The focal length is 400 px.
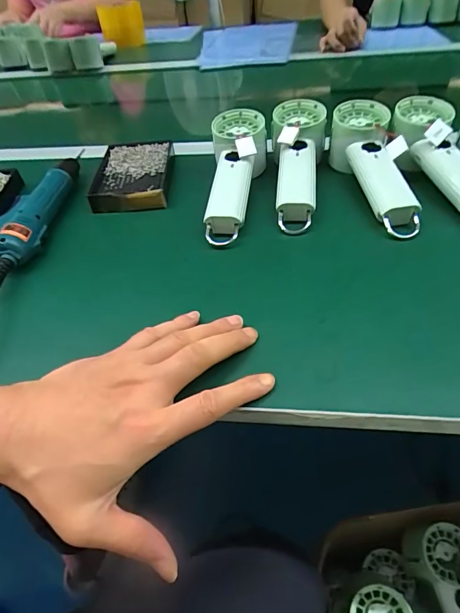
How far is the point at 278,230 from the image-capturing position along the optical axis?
0.426 meters

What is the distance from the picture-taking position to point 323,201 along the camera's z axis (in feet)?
1.442

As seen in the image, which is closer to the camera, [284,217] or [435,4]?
[284,217]

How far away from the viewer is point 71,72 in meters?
0.927

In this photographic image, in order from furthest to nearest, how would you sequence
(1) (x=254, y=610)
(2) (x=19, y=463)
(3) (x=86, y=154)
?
1. (3) (x=86, y=154)
2. (1) (x=254, y=610)
3. (2) (x=19, y=463)

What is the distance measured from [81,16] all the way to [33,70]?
1.358 ft

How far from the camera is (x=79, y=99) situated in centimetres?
91.0

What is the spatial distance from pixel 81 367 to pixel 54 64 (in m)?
0.932

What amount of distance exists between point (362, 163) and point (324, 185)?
48 mm

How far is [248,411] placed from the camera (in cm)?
28.0

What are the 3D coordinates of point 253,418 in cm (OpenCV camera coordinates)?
(1.7, 8.0, 28.3)

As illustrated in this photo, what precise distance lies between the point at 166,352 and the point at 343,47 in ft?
2.792

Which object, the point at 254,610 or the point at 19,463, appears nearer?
the point at 19,463

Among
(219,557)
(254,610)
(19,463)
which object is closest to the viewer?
(19,463)

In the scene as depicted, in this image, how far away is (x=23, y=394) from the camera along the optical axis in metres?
0.258

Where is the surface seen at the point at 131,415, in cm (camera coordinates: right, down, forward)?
(-6.1, 6.7, 24.7)

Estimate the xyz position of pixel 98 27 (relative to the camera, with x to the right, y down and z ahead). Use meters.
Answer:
(-0.388, -0.823, 1.175)

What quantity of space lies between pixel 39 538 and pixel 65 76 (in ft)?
3.341

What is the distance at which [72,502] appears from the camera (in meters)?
0.229

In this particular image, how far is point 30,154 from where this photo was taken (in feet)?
2.039

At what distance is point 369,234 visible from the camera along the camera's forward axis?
40.7 cm

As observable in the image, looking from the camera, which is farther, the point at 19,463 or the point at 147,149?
the point at 147,149

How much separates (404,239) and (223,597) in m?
0.367
